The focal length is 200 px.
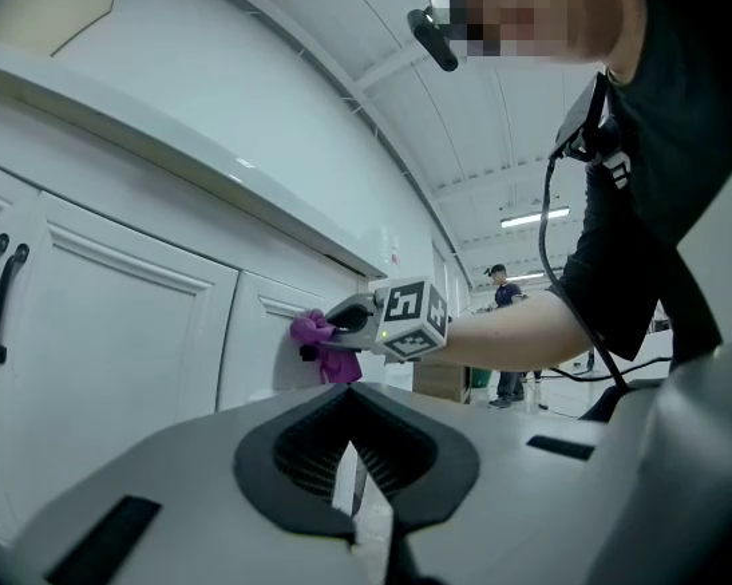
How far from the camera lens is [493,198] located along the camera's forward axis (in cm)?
278.7

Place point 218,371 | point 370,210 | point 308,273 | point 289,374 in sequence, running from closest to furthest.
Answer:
point 218,371, point 289,374, point 308,273, point 370,210

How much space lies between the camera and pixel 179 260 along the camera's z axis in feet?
0.615

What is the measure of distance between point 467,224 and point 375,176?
253.8 cm

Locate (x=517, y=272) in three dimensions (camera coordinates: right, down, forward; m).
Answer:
(3.935, -0.489, 4.654)

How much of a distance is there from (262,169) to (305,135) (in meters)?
0.491

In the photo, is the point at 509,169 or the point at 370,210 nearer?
the point at 370,210

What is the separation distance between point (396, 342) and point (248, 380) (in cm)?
21.1

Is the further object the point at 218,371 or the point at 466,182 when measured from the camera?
the point at 466,182

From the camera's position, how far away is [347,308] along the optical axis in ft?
1.051

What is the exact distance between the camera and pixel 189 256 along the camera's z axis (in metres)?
0.198

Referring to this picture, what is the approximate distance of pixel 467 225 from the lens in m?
3.537

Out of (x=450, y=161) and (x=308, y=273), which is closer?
(x=308, y=273)

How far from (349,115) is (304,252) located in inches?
76.82

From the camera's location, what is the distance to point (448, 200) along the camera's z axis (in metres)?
2.719

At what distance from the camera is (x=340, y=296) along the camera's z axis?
44.3 centimetres

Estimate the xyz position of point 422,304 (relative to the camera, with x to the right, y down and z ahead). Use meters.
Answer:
(0.062, 0.013, 0.222)

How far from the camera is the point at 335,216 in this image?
3.882 ft

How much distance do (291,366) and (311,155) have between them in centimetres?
123.5

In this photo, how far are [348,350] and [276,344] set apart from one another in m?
0.114

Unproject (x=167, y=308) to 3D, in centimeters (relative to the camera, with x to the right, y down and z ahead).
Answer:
(-23.0, 2.1, 17.4)

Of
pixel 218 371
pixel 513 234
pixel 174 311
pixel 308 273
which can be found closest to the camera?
pixel 174 311

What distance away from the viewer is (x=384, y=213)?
176.3cm
